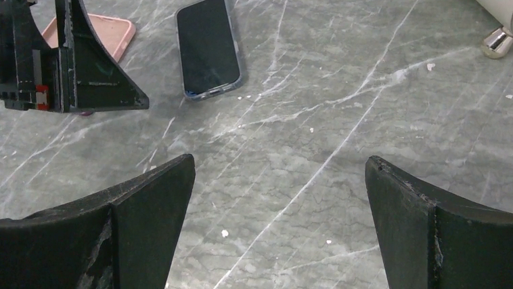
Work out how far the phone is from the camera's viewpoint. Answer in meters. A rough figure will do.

That's 0.35 m.

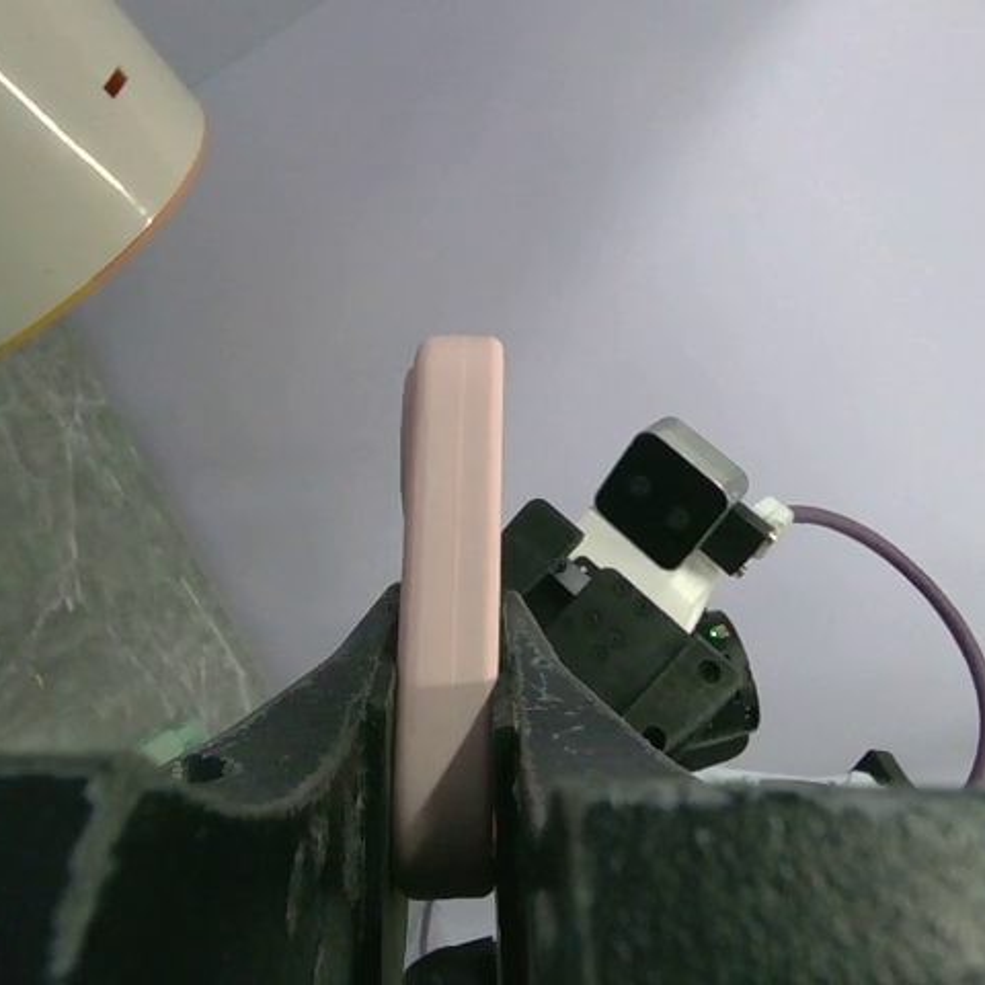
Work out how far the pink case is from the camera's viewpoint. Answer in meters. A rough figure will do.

That's 0.11 m.

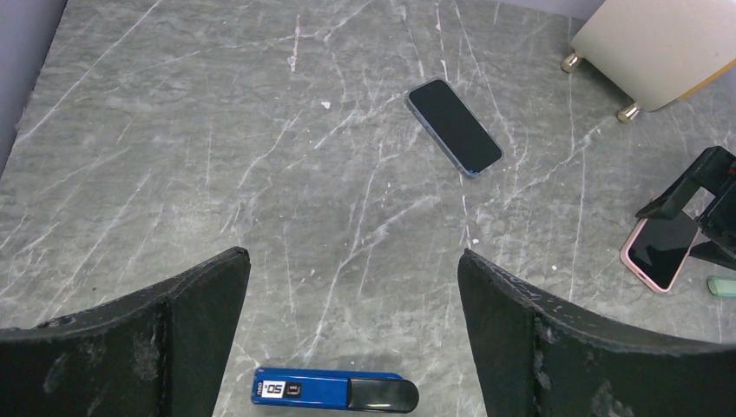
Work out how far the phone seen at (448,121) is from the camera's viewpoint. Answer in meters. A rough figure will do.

That's 0.52 m.

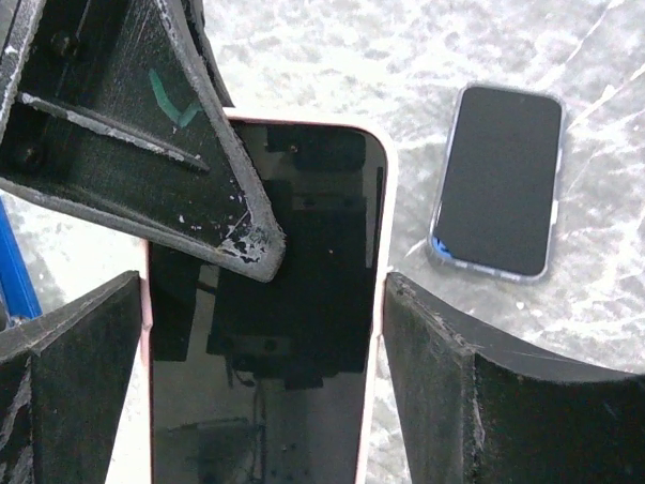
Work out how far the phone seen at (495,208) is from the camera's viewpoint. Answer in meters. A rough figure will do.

That's 0.31 m.

